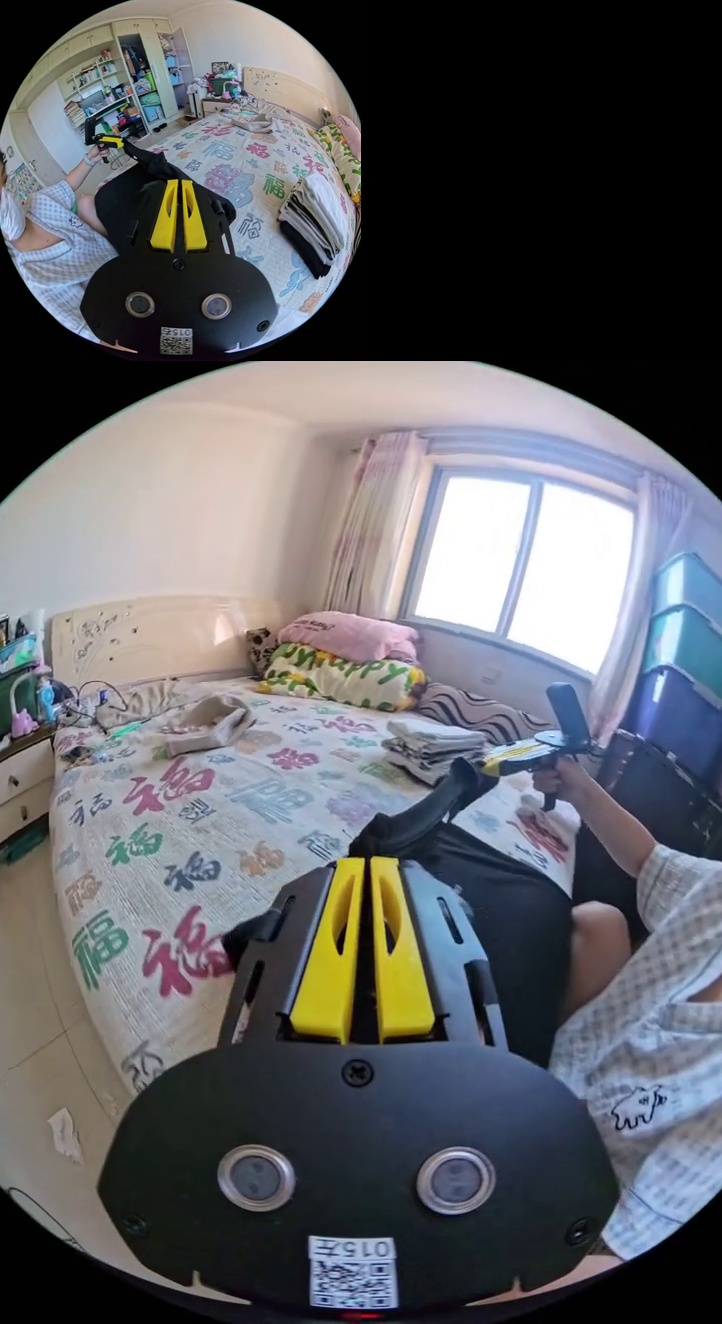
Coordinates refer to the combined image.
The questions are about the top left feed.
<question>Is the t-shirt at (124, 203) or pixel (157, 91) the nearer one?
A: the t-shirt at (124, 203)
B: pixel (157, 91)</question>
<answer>A</answer>
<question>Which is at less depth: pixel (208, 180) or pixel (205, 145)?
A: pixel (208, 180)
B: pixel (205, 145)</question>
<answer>A</answer>
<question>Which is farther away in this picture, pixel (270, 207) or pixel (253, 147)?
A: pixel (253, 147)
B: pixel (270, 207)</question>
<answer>A</answer>
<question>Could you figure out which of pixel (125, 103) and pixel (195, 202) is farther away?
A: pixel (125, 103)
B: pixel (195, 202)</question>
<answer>A</answer>
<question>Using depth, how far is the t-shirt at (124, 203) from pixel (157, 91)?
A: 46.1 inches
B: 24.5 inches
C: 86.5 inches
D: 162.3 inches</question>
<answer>C</answer>
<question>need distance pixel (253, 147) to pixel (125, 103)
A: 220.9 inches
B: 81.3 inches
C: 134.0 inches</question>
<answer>B</answer>
